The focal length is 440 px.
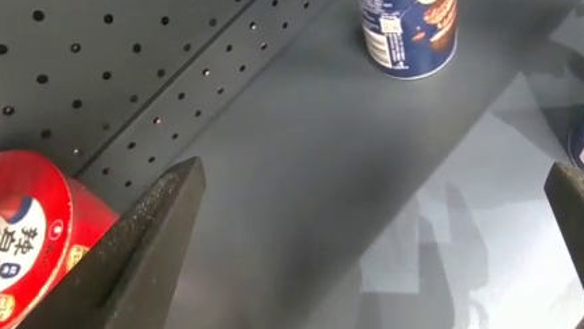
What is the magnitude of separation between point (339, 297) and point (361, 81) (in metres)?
0.158

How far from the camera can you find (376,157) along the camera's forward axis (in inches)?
11.87

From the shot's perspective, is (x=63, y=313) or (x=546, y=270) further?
(x=546, y=270)

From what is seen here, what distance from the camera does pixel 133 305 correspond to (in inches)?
3.48

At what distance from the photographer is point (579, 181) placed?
10.7 cm

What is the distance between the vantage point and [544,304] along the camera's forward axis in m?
0.230

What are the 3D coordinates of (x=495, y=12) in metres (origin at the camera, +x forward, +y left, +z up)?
(0.327, -0.152, 0.113)

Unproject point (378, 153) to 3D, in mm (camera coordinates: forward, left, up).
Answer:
(303, -60, 8)

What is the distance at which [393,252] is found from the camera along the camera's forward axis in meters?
0.268

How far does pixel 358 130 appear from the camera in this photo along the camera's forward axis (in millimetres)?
315

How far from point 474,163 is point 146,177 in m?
0.224

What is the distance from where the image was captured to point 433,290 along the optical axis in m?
0.251

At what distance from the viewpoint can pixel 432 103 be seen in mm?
308

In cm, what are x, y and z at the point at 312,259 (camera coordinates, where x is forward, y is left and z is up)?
(28.2, -1.4, -6.1)

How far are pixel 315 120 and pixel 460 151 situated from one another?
0.345ft

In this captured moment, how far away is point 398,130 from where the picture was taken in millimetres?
306

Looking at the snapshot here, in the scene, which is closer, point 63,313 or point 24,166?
point 63,313

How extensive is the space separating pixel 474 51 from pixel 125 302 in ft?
0.993

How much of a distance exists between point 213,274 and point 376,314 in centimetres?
11.1

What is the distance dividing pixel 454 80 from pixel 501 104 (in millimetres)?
38
